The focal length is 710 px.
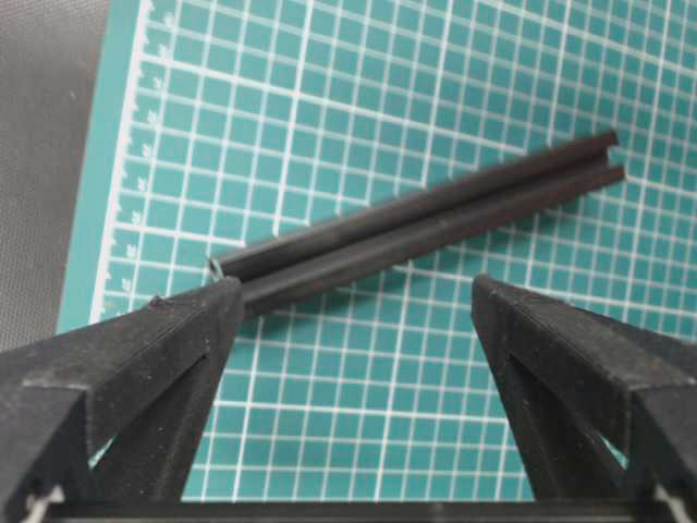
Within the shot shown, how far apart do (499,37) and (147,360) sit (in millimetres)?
194

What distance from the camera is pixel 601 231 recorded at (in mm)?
272

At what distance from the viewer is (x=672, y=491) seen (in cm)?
7.8

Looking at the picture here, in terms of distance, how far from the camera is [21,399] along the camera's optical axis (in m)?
0.08

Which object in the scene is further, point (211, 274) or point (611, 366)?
point (211, 274)

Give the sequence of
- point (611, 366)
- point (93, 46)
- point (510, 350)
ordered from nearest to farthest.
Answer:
point (611, 366), point (510, 350), point (93, 46)

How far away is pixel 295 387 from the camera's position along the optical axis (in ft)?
0.75

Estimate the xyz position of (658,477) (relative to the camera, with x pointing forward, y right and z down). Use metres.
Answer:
(0.080, 0.035, 0.023)

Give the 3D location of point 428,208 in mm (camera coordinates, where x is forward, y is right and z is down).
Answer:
(227, 27, -20)

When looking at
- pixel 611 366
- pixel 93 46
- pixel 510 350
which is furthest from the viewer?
pixel 93 46

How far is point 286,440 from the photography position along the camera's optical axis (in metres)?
0.23

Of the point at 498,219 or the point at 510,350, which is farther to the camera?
the point at 498,219

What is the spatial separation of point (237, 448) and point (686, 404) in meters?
0.16

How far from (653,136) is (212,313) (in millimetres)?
215

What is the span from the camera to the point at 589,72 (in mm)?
265

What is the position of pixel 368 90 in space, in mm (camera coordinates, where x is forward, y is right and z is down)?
(231, 8, -59)

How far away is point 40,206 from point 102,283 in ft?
0.09

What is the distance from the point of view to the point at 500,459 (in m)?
0.26

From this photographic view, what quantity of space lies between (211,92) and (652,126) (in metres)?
0.17

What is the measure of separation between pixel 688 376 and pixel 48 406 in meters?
0.08

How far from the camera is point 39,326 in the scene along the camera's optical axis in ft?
0.65

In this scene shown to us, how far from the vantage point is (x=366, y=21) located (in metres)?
0.23
